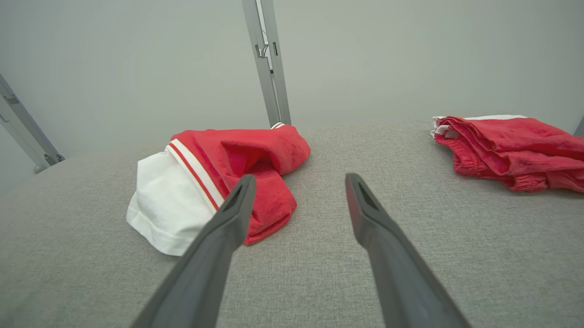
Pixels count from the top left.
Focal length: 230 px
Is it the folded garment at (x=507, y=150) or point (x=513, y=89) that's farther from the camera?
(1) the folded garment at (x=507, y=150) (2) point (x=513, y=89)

2

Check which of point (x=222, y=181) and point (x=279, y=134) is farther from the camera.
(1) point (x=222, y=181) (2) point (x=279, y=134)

2

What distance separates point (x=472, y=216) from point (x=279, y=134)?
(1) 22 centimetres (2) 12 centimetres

1

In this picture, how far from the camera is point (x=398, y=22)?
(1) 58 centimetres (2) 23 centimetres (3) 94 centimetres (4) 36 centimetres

1

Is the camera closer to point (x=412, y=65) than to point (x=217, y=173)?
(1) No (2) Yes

1

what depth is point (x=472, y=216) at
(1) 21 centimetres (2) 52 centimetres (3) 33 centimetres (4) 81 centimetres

1

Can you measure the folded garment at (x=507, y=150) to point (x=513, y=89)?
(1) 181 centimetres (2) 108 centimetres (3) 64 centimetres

3

